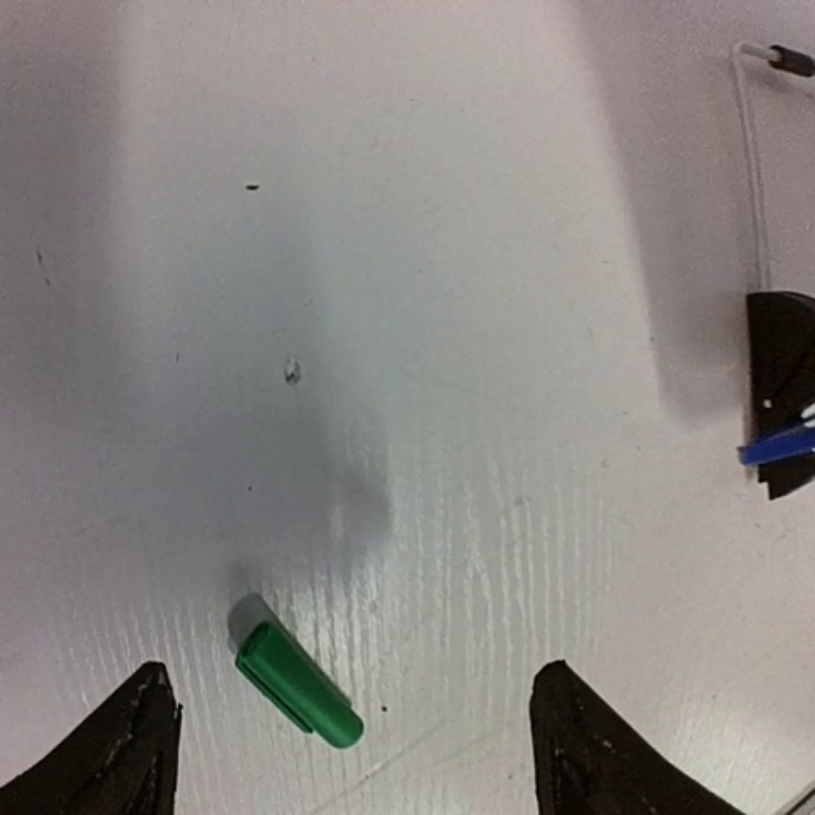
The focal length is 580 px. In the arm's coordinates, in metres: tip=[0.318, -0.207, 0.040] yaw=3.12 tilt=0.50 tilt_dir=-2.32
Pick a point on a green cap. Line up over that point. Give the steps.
Green cap: at (297, 683)
Going straight down, the gripper lands at: (303, 599)
Error right in the picture ≈ -0.005 m
Error up in the picture ≈ -0.018 m
Picture right, in the arm's axes = (cos(yaw), sin(yaw)) = (cos(3.12), sin(3.12)) = (-1.000, 0.022)
Picture up, in the arm's axes = (-sin(yaw), cos(yaw)) = (-0.022, -1.000)
Move = error right × picture right + error up × picture up = -0.005 × (-1.000, 0.022) + (-0.018) × (-0.022, -1.000) = (0.005, 0.018) m
Goal = tip + move = (0.318, -0.207) + (0.005, 0.018) = (0.323, -0.189) m
Length of the move = √(0.005² + 0.018²) = 0.019 m
Lined up before moving (within 0.02 m)? 0.019 < 0.02, so yes
